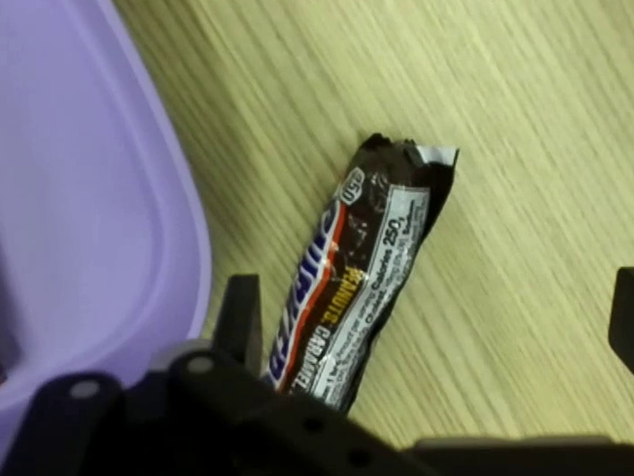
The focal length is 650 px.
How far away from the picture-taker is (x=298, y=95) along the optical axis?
20.5cm

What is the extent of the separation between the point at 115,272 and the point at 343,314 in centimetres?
7.5

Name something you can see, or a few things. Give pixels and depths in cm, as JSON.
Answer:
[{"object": "brown-wrapped candy bar", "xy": [357, 275], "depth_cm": 19.9}, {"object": "purple dish", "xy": [57, 194], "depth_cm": 20.3}]

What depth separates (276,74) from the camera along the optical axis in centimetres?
20.3

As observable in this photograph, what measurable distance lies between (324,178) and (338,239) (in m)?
0.025

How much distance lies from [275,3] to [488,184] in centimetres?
9.1

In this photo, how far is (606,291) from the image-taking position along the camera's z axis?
23.3cm

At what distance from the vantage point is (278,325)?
0.735 feet

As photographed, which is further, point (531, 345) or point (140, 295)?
point (531, 345)

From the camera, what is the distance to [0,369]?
0.212m

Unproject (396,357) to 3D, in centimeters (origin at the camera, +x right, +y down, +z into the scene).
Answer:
(2.8, 4.2, 23.1)

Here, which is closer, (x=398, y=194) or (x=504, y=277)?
(x=398, y=194)

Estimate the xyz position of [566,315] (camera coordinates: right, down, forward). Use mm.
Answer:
(89, 28, 234)

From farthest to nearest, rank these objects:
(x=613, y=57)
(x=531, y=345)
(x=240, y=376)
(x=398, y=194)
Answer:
1. (x=531, y=345)
2. (x=613, y=57)
3. (x=398, y=194)
4. (x=240, y=376)

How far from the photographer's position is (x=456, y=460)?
3.57 inches

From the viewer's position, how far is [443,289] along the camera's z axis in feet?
0.744

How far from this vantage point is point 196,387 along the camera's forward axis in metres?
0.105

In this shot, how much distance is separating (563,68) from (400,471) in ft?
0.561
